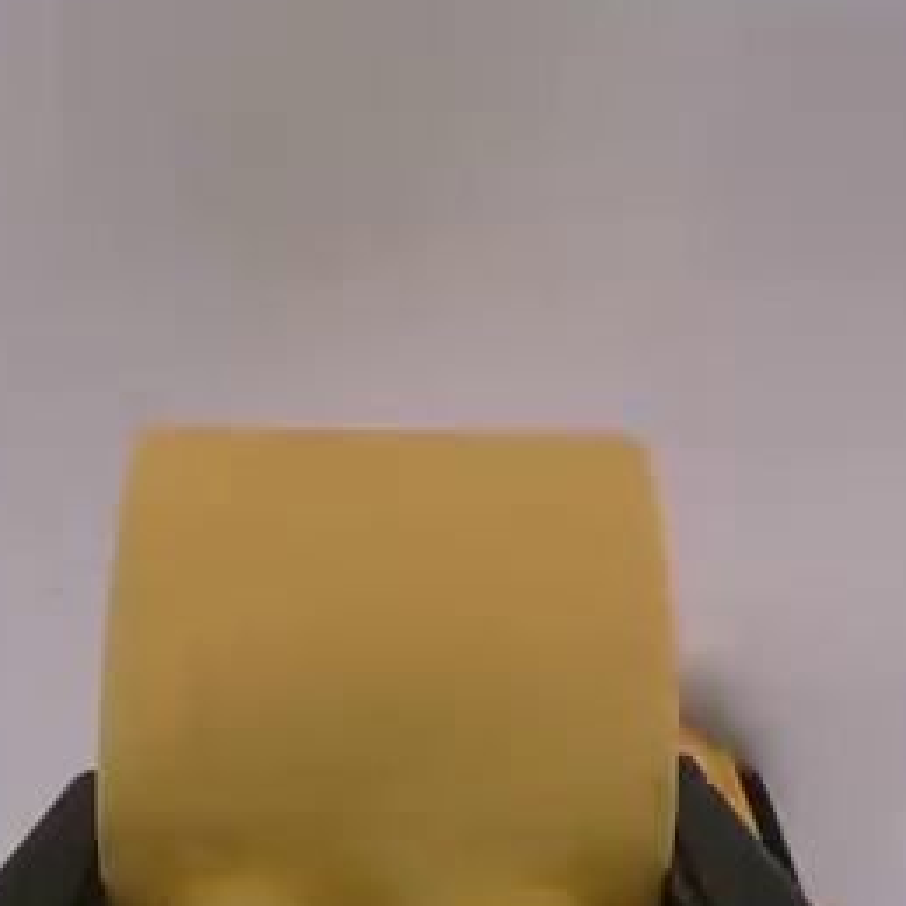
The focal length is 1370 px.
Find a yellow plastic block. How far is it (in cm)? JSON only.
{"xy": [393, 669], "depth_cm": 7.6}
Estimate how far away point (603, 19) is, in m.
0.141
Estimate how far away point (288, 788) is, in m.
0.075
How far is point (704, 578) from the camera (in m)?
0.171
